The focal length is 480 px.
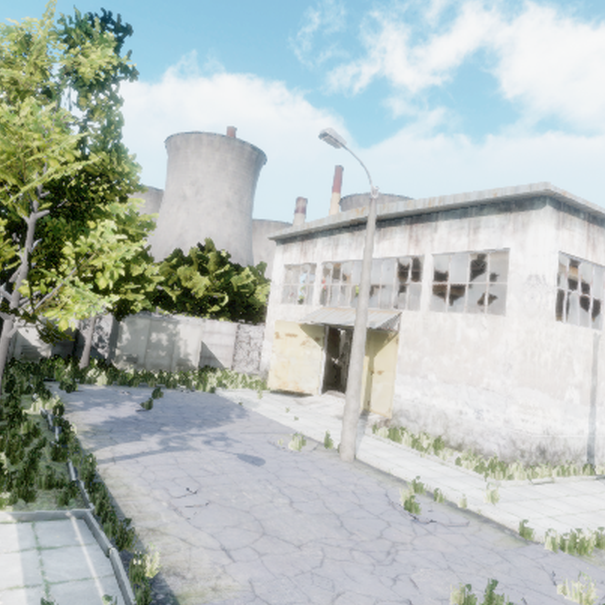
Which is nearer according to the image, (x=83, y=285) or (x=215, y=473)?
(x=83, y=285)

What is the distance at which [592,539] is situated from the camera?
37.9 ft

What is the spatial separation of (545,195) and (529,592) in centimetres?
1390

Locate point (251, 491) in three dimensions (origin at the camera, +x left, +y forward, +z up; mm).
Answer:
(1254, 11509, -4357)

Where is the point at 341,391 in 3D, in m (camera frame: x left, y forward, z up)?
(-2.29, 31.41, -5.49)

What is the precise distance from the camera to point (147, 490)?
10.5 meters

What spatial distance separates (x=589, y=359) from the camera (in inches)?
787

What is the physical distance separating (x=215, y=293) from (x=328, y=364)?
9724 mm

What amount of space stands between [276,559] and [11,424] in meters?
8.26

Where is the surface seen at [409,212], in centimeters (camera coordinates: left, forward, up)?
(-496, 2324, 437)

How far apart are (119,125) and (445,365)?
1644 cm

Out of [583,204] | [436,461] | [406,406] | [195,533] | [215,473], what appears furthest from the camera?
[406,406]

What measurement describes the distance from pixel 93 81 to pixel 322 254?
20.3m

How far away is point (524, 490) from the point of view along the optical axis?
620 inches

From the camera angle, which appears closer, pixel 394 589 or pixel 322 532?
pixel 394 589

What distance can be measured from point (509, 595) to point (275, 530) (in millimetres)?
4040

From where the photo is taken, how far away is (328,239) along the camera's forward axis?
2865cm

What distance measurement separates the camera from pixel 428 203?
2193 centimetres

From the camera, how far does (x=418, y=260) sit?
35954 millimetres

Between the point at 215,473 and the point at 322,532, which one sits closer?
the point at 322,532

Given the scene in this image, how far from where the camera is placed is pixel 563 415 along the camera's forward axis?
1897cm

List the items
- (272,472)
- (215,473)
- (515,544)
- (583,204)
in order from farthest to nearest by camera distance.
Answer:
(583,204) > (272,472) > (215,473) > (515,544)

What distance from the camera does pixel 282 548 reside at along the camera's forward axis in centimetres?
890
